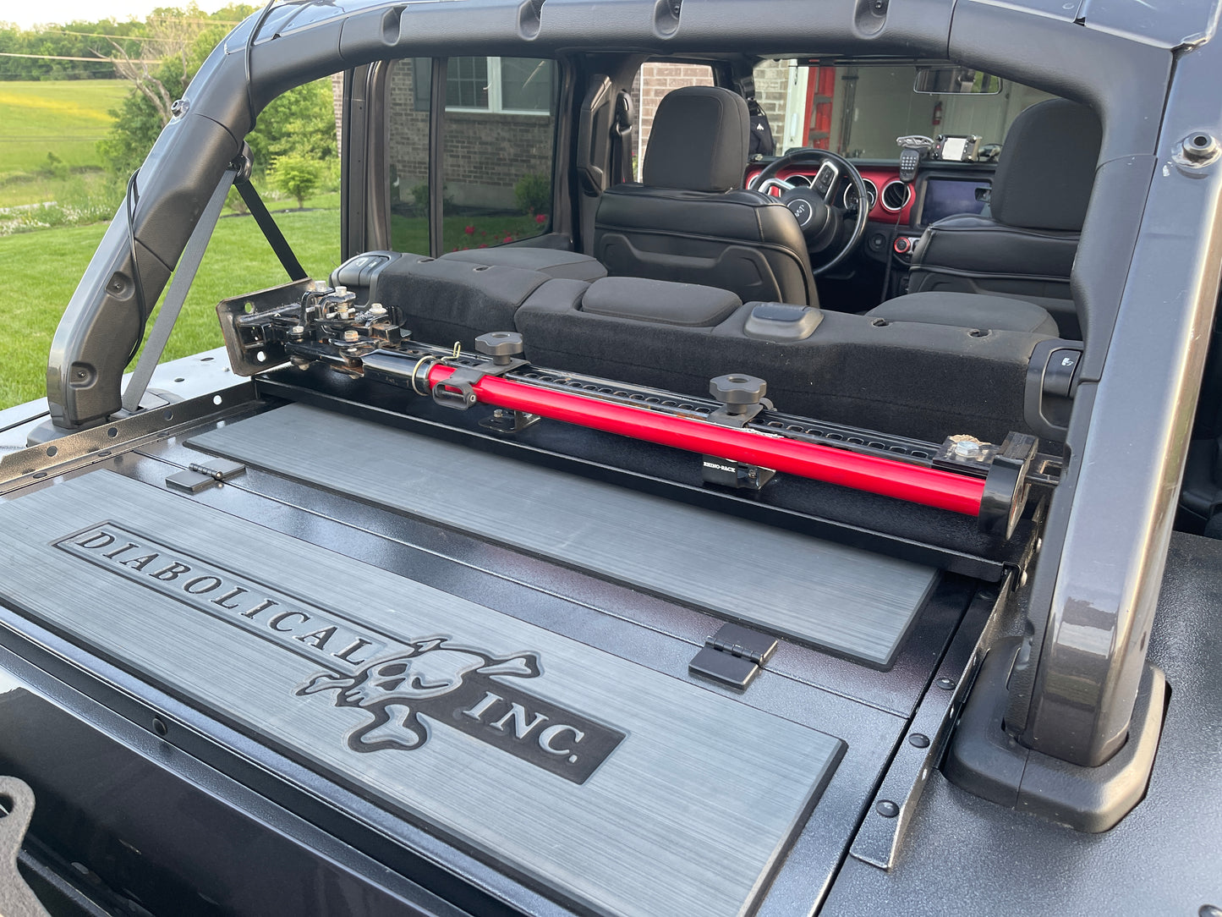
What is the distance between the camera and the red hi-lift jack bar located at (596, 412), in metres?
1.67
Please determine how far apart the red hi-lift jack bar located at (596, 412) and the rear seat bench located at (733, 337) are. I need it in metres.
0.23
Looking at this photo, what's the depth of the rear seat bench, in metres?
1.73
